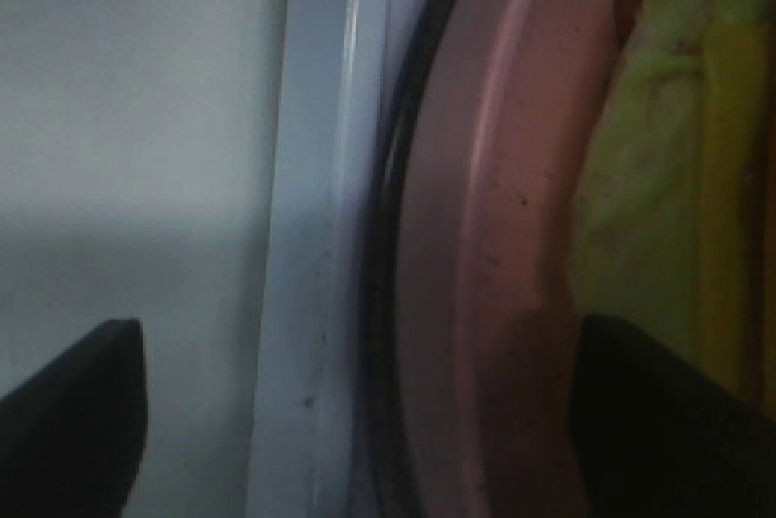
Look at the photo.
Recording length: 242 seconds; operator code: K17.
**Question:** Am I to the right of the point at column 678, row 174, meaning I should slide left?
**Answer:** no

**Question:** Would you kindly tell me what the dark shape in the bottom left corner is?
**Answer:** It is one of the gripper's fingers.

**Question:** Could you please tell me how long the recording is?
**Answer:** 242 seconds

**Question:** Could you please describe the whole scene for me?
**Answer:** This is a dim, blurry close-up with a plain pale surface on the left and a pale bluish raised edge beside it. Further right are a dark curved band, a pinkish curved rim, and something wrinkled and green next to yellow and orange strips. Dark gripper fingers reach in at the lower left and lower right.

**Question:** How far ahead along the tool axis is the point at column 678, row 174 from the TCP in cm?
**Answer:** 2.3

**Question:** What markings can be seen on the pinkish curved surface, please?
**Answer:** Small dark specks

